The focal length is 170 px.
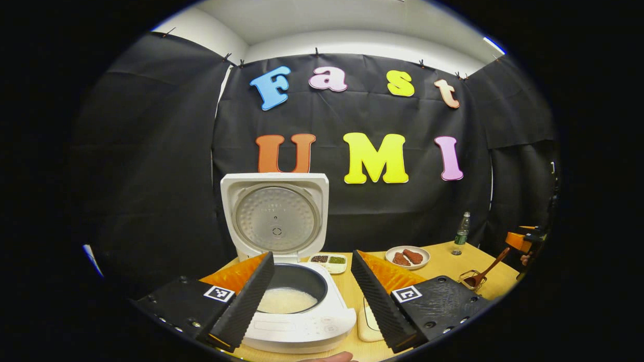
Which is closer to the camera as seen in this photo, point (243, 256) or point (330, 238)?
point (243, 256)

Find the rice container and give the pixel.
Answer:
(369, 325)

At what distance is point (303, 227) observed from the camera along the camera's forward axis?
34.7 cm

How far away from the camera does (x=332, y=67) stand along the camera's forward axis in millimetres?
761

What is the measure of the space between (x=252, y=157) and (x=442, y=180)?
0.993m

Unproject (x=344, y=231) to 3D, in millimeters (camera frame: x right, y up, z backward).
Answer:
(107, -270, -750)

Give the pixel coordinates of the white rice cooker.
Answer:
(299, 325)

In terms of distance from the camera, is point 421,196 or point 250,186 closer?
point 250,186

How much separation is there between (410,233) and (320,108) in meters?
0.863

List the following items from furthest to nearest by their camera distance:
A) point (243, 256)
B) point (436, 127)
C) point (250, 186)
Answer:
1. point (436, 127)
2. point (243, 256)
3. point (250, 186)

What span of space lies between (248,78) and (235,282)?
3.730 feet

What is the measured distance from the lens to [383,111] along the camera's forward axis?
2.457 feet

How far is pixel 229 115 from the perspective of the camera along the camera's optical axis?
2.474 feet

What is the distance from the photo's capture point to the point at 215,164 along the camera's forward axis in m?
0.732

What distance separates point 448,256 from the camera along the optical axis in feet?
1.539

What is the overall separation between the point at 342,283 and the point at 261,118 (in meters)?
0.921

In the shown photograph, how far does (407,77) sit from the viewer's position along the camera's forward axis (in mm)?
711

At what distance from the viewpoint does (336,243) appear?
750mm

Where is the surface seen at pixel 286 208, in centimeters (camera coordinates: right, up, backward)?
(-7.3, -6.4, -32.8)
